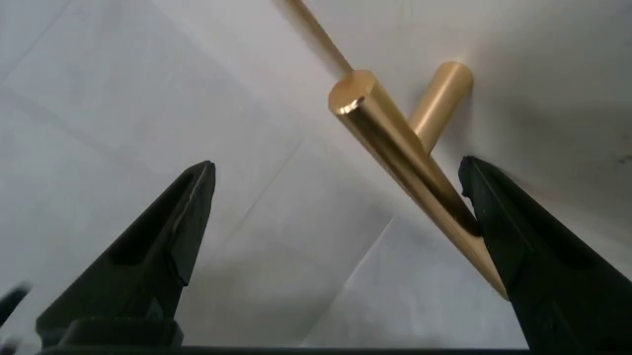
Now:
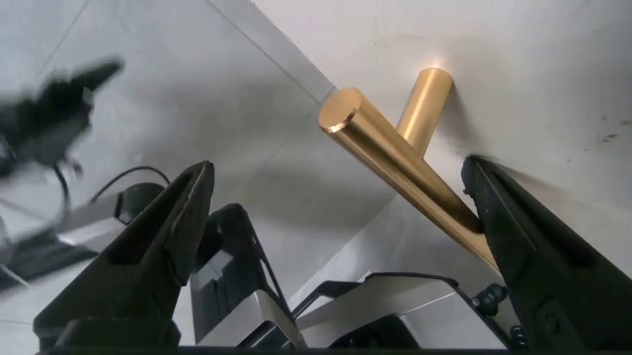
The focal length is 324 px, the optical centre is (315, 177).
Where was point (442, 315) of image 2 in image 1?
out of view
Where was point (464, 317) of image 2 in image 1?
out of view
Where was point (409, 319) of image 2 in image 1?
out of view
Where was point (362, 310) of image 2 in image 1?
out of view
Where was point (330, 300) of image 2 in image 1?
out of view
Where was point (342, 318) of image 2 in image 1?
out of view
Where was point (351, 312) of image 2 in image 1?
out of view
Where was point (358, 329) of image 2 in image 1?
out of view
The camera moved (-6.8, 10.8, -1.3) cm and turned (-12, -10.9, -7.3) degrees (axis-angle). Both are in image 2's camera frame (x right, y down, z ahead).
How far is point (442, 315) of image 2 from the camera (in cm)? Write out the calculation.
Same point in image 1: out of view, so can't triangulate
Depth by eye ≈ 66.8 cm
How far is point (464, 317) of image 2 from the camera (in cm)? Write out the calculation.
Same point in image 1: out of view, so can't triangulate
Depth by eye ≈ 65.6 cm
